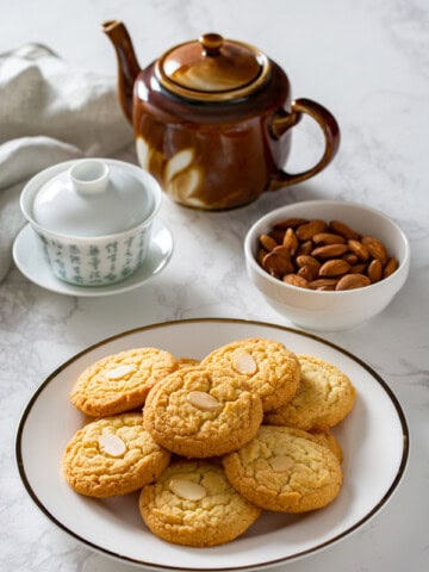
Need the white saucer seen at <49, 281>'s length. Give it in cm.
About 10.5 centimeters.
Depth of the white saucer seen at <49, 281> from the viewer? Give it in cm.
About 96.2 centimeters.
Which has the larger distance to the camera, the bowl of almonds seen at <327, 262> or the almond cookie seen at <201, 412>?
The bowl of almonds.
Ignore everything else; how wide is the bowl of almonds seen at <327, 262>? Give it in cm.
About 10.9 centimeters.
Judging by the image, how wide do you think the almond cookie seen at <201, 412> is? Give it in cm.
About 6.7 centimeters.
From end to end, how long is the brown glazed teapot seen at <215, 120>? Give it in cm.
About 18.3 centimeters.
